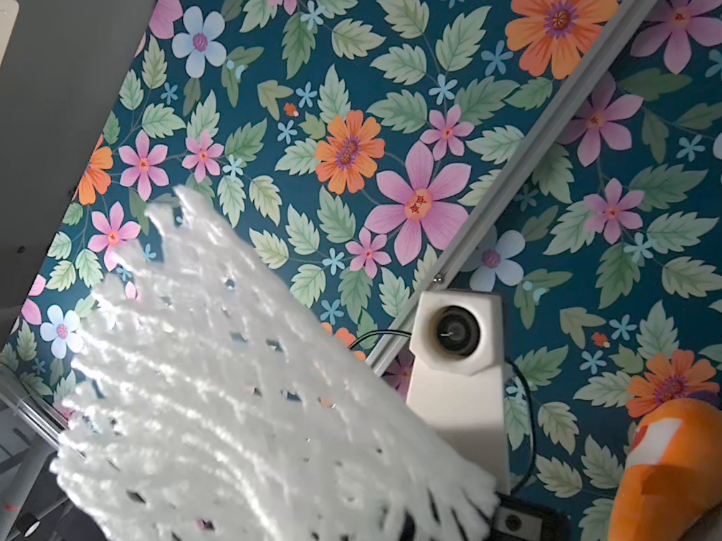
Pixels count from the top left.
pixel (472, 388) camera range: 21.0 cm
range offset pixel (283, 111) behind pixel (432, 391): 46.1 cm
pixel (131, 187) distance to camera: 71.5 cm
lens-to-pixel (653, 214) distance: 64.0 cm
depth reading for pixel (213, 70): 68.3 cm
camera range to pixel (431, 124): 65.7 cm
